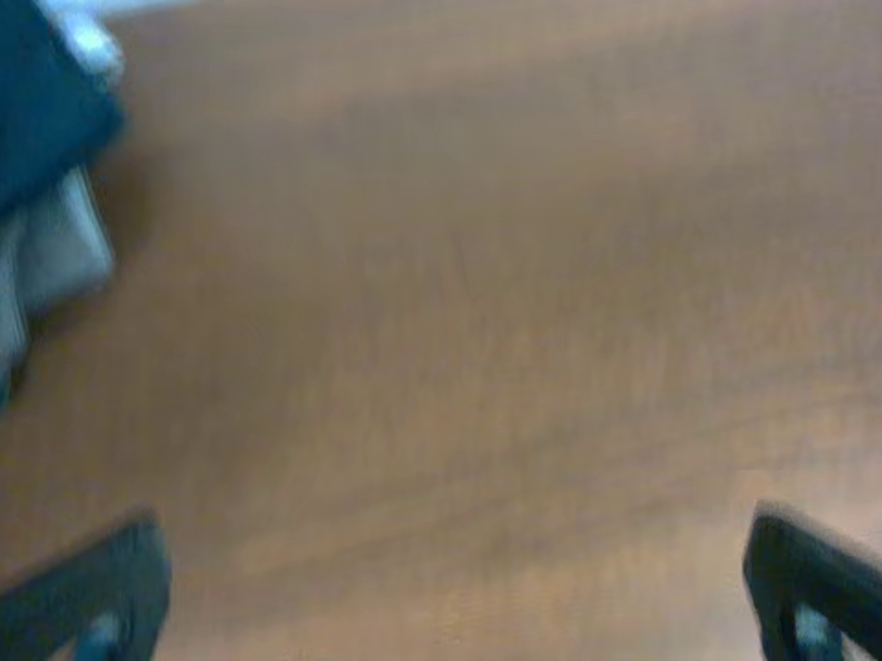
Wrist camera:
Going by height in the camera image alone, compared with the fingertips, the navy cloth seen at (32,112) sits higher.
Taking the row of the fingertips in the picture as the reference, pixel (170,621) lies below it.
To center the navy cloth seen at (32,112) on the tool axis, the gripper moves 8.2 in left and 1.6 in up.
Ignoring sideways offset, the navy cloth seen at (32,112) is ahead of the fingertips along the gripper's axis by 9.2 in.
